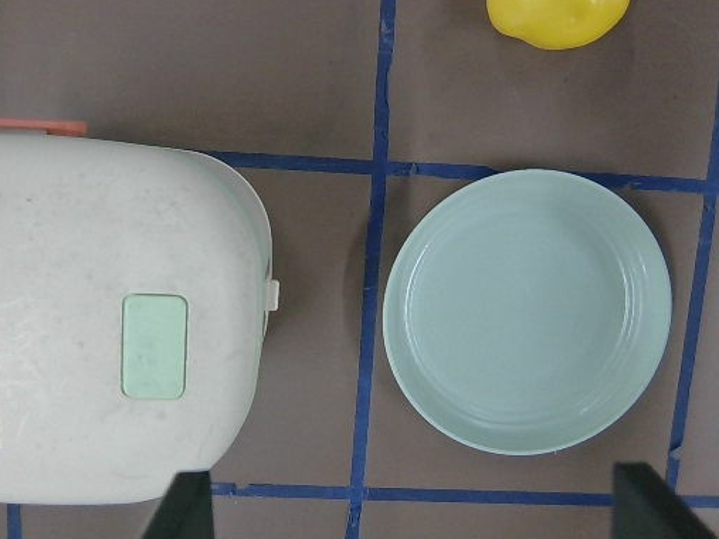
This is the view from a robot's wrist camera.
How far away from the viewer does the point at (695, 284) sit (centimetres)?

about 46.9 cm

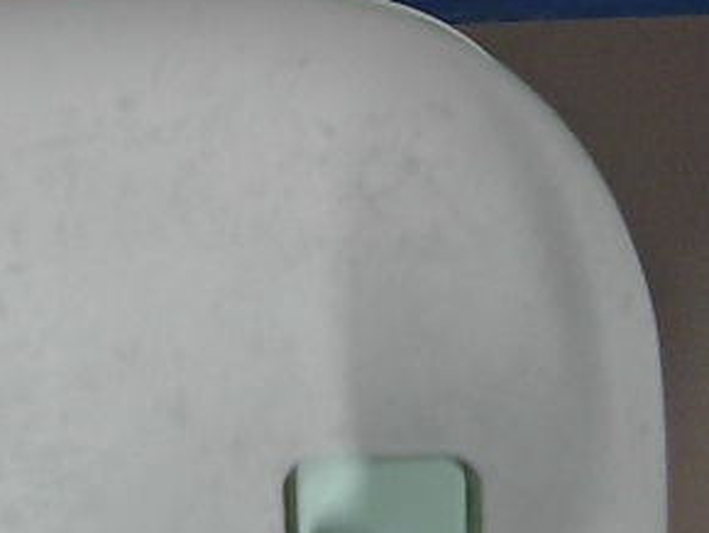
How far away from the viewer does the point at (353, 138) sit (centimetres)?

about 14.6 cm

